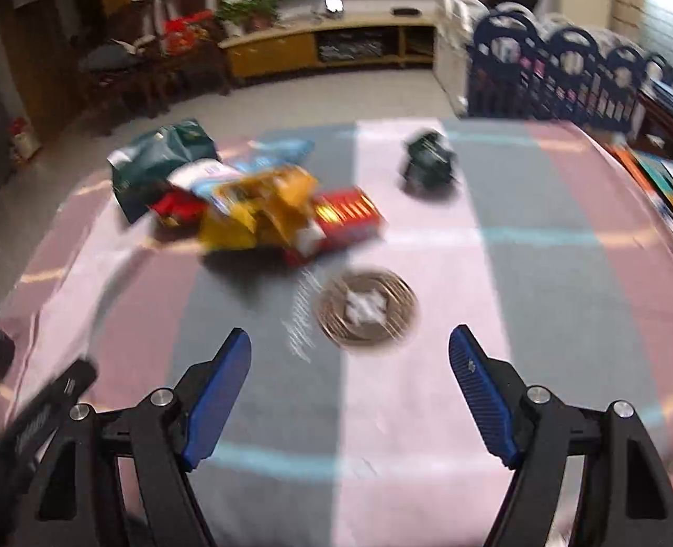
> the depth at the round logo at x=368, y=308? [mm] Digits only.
272
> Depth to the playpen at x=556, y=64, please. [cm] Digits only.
101.8
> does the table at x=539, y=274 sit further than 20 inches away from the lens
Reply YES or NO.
NO.
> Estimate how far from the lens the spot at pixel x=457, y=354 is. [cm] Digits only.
11.0
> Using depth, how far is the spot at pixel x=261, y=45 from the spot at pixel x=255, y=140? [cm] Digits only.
186.2
